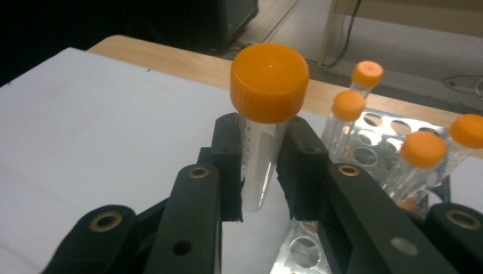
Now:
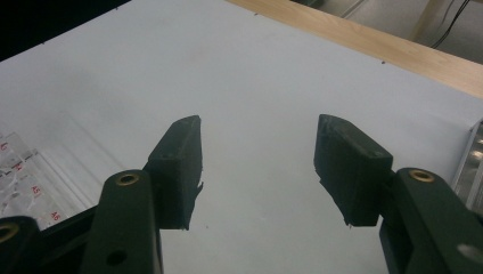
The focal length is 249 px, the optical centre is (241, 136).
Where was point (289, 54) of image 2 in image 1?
[177, 104]
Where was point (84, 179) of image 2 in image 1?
out of view
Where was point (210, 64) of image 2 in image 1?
[104, 127]
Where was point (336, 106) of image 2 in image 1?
hidden
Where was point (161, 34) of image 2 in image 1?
[57, 104]
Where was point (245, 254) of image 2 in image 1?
out of view
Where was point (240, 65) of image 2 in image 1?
[133, 123]
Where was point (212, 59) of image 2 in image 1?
[106, 122]
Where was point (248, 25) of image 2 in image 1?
[141, 82]
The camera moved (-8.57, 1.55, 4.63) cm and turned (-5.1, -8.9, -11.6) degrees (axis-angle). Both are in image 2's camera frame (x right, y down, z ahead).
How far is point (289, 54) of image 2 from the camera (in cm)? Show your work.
In image 1: (177, 104)
Lens distortion: small
Without the rotation = (177, 104) rotated by (5.1, 8.9, 11.6) degrees = (226, 74)
Parallax in x = 226 - 289 = -63 px
Pixels from centre = 226 - 241 = -15 px
Depth = (focal length * move right - pixels from centre * move ahead) / parallax = (249 * (-8.57) - (-15) * 4.63) / (-63) = (-2133.93 - (-69.45)) / (-63) = -2064.48 / (-63) = 32.8 cm
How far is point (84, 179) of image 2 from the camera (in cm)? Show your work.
In image 1: out of view, so can't triangulate
Estimated depth: about 22.6 cm
